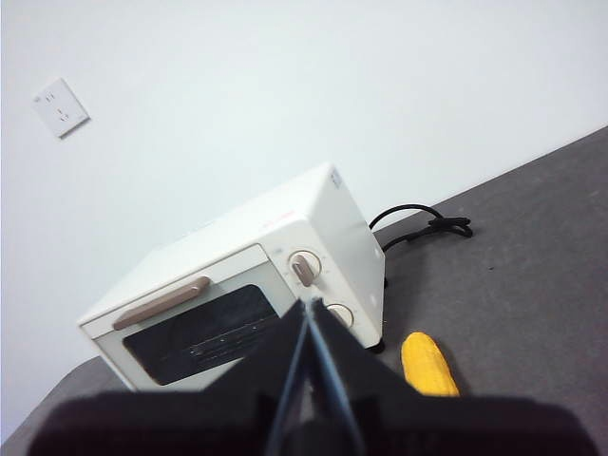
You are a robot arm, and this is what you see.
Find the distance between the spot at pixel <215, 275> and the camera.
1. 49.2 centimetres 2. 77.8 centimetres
1
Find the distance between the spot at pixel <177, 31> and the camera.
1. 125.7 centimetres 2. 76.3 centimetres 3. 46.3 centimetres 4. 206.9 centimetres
2
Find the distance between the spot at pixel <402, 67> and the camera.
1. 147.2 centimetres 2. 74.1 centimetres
2
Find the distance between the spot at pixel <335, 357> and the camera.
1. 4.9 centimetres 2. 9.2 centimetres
2
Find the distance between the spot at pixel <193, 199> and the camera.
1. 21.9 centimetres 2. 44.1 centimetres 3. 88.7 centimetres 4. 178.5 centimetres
3
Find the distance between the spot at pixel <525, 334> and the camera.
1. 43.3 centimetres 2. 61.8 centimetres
1
